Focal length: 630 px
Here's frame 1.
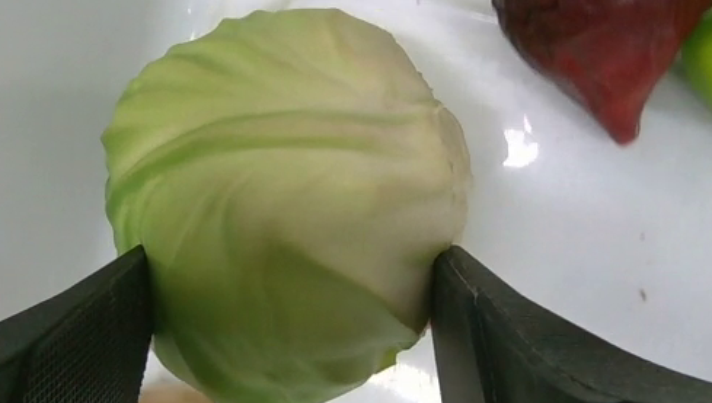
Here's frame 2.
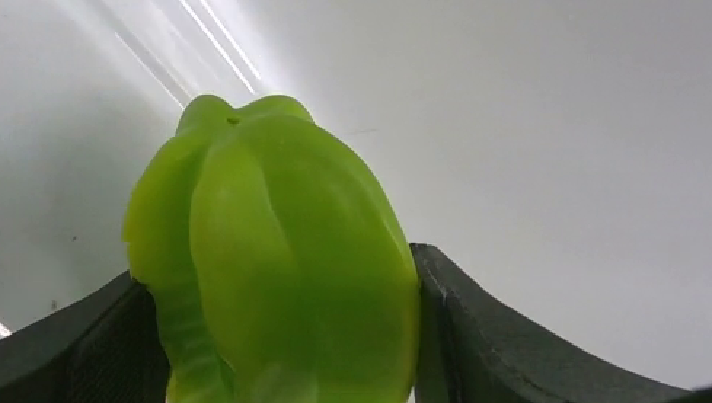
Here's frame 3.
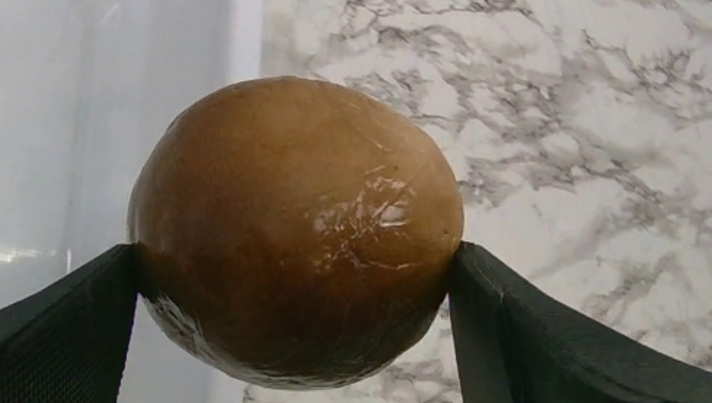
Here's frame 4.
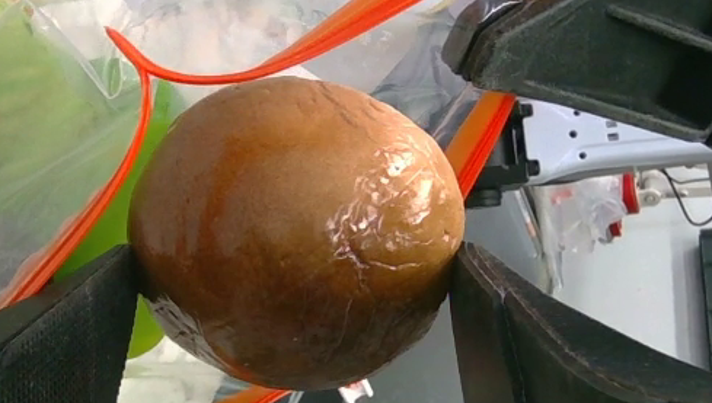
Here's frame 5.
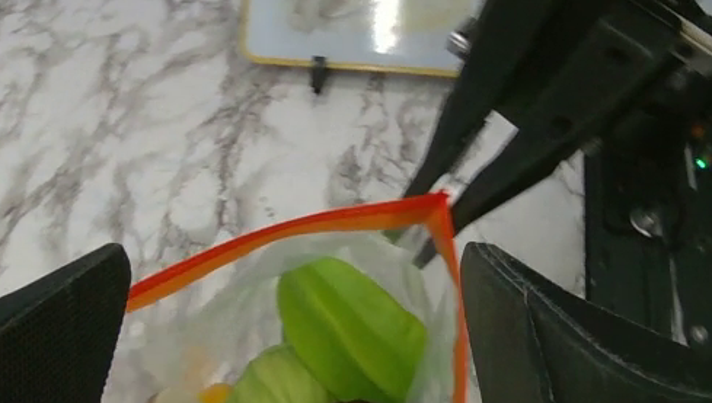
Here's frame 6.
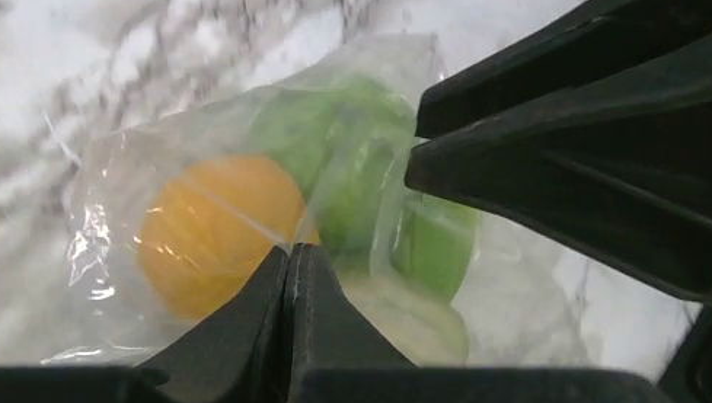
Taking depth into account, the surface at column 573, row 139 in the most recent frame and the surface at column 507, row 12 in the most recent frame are 28cm apart.
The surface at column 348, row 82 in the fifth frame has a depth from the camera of 65cm.
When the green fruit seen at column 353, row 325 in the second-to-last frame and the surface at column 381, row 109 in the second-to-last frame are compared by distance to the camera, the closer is the green fruit seen at column 353, row 325 in the second-to-last frame.
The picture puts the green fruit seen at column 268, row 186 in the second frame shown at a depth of 11cm.
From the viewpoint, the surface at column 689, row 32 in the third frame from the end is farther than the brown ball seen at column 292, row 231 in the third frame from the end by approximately 4cm.
